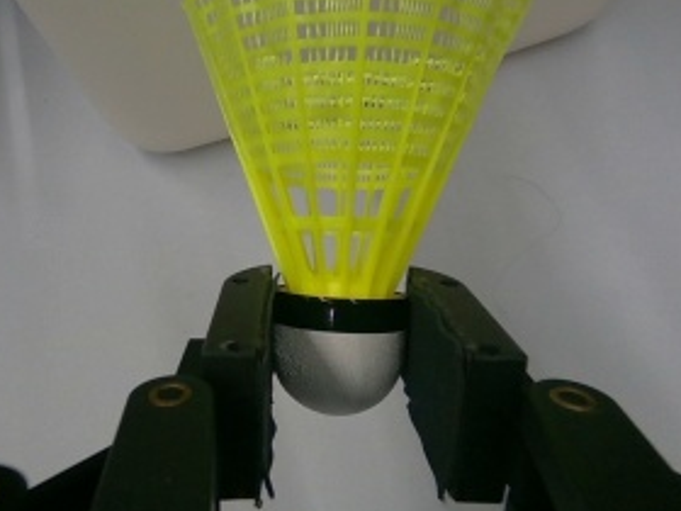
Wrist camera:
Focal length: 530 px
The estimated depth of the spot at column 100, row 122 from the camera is 24.7cm.
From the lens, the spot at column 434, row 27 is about 7.8cm away.
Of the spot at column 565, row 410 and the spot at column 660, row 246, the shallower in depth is the spot at column 565, row 410.
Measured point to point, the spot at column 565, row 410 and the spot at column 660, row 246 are 18.9cm apart.
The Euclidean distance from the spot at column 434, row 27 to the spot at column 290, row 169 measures 2.9cm.
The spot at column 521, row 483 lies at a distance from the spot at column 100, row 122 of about 24.4cm.
